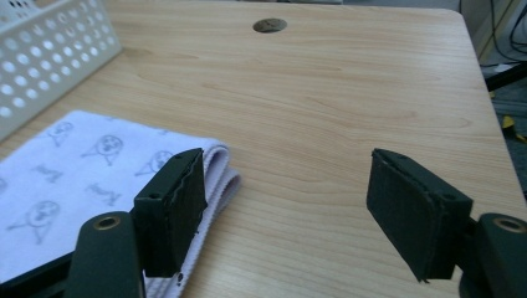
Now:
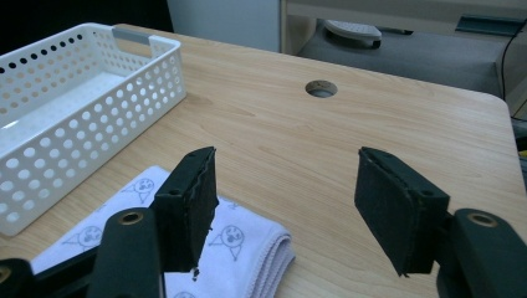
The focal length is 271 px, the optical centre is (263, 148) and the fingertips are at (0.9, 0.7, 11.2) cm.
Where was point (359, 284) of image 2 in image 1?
[316, 196]
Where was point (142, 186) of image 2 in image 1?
[58, 130]
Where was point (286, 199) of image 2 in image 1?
[232, 127]
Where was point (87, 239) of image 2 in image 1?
out of view
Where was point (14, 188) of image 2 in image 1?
out of view
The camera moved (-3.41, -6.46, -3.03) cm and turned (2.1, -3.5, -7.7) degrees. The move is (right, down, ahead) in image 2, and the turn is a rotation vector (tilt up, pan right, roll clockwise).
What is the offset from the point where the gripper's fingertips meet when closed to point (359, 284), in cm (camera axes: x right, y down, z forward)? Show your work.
In image 1: (316, 196)
Lens distortion: small
With the camera's turn undone = (316, 196) rotated by (-2.1, 3.5, 7.7) degrees = (326, 215)
Shift in y = 215 - 284 = -69 px
Pixels from centre = 215 - 148 = 67 px
Depth = (focal length * move down - pixels from centre * move ahead) / shift = (271 * (-6.46) - 67 * (-3.03)) / (-69) = (-1750.66 - (-203.01)) / (-69) = -1547.65 / (-69) = 22.4 cm
Right of the camera: about 8.1 cm
Down from the camera: about 11.3 cm
Offset = (right, down, depth) - fingertips = (8.1, 11.3, 22.4) - (0.9, 0.7, 11.2) = (7.2, 10.6, 11.2) cm
Would the fingertips close on that exact spot? no
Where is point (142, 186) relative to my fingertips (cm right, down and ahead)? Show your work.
In image 1: (58, 130)
Lens distortion: small
With the camera's turn undone = (58, 130) rotated by (-2.1, 3.5, 7.7) degrees = (87, 116)
Shift in y = 116 - 186 = -70 px
Pixels from centre = 116 - 148 = -32 px
Depth = (focal length * move down - pixels from centre * move ahead) / shift = (271 * (-6.46) - (-32) * (-3.03)) / (-70) = (-1750.66 - 96.96) / (-70) = -1847.62 / (-70) = 26.4 cm
Right of the camera = (x - centre x) * depth / focal length = (142 - 263) * 26.4 / 271 = -11.8 cm
Down from the camera = (y - centre y) * depth / focal length = (186 - 148) * 26.4 / 271 = 3.7 cm
Offset = (right, down, depth) - fingertips = (-11.8, 3.7, 26.4) - (0.9, 0.7, 11.2) = (-12.7, 3.0, 15.2) cm
Would the fingertips close on that exact spot? no
